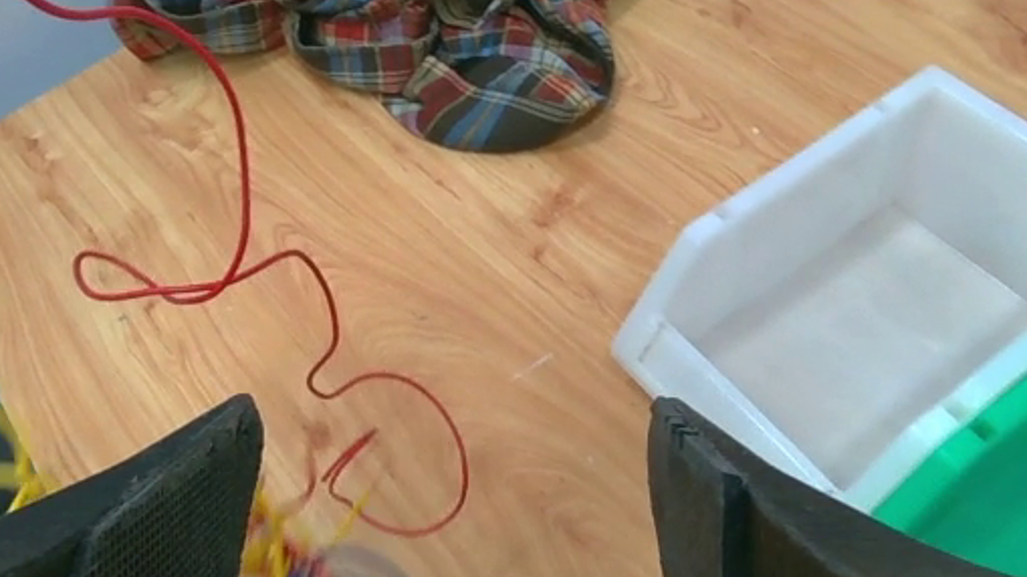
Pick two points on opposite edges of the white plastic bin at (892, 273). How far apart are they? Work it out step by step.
Real span ≈ 12.0 cm
Edge pixels: (792, 157), (993, 396)
Apparent span = √((993 − 792)² + (396 − 157)²) = 312 px
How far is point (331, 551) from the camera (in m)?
0.373
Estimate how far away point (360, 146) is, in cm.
50.7
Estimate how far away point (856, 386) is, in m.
0.379
